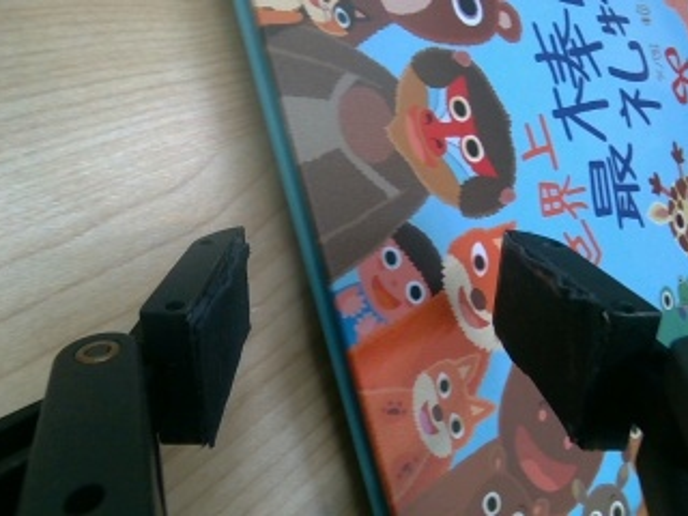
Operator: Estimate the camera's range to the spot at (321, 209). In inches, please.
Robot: I'd say 3.7 inches.
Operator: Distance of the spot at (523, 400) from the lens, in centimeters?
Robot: Close to 11.0 centimeters.
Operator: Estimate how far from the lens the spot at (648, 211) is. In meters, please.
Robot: It's 0.163 meters away.
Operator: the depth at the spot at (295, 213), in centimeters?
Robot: I'd estimate 9.5 centimeters.
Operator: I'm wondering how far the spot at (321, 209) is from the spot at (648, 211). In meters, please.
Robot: 0.129 meters or so.
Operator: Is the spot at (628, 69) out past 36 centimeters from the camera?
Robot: No
